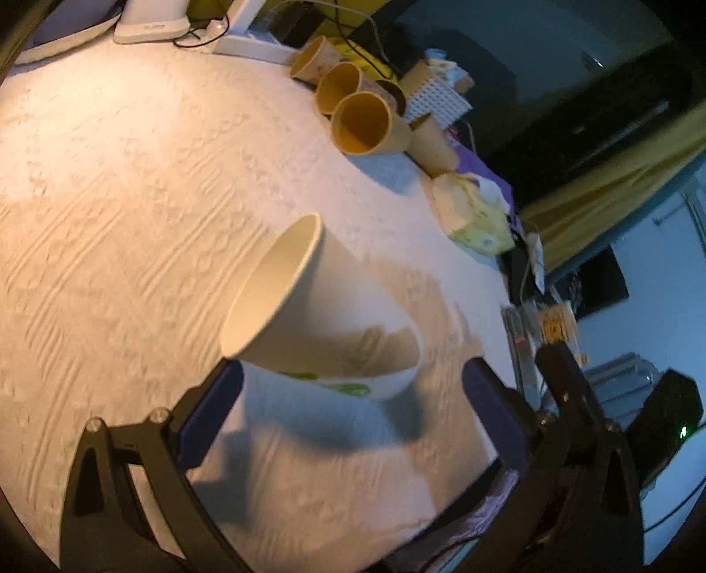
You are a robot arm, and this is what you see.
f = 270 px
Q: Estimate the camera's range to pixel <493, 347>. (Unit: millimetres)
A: Around 290 millimetres.
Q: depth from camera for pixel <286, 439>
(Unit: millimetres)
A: Somewhere near 121 millimetres.
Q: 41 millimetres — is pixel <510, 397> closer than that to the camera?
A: No.
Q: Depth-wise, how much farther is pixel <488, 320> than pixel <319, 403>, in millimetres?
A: Estimated 165 millimetres.
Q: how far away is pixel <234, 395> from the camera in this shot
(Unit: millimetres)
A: About 97 millimetres.
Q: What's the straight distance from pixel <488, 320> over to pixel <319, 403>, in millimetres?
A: That's roughly 253 millimetres.
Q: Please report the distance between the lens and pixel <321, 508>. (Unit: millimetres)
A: About 111 millimetres from the camera.
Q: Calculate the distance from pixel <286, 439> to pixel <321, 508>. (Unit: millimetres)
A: About 48 millimetres apart.
